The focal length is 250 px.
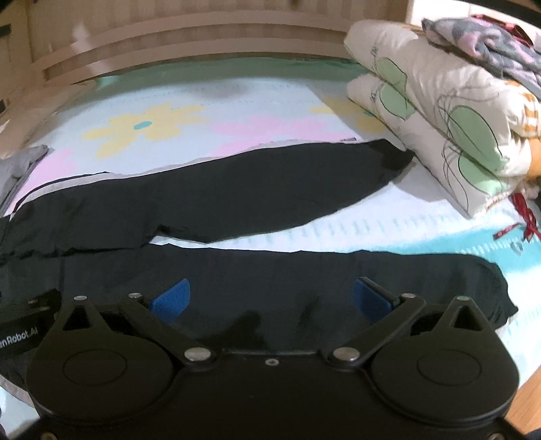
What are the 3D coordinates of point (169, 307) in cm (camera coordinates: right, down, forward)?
(-4.6, 3.7, 10.0)

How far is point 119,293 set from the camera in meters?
0.21

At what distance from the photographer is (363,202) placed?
1.101ft

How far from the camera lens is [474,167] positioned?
0.31m

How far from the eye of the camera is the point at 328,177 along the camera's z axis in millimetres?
358

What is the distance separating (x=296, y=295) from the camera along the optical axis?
236mm

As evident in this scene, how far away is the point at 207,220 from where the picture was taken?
280mm

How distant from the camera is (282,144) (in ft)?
1.42

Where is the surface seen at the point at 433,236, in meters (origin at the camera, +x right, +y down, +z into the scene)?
(0.219, 0.019, 0.297)

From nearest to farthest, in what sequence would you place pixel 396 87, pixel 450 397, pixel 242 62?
1. pixel 450 397
2. pixel 396 87
3. pixel 242 62

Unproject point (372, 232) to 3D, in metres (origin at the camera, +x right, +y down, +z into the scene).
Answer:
(0.123, 0.012, 0.299)

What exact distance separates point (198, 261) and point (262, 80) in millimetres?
688

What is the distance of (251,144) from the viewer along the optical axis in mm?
432

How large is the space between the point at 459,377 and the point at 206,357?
0.204 feet

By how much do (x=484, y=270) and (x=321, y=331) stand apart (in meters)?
0.25

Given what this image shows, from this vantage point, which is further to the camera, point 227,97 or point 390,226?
point 227,97

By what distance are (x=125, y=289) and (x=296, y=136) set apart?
15.16 inches

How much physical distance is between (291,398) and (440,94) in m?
0.44

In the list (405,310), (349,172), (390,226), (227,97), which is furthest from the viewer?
(227,97)

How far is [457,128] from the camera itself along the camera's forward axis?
298mm

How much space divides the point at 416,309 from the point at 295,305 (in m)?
0.16

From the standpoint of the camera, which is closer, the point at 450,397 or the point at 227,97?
the point at 450,397

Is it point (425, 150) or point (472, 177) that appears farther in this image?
point (425, 150)
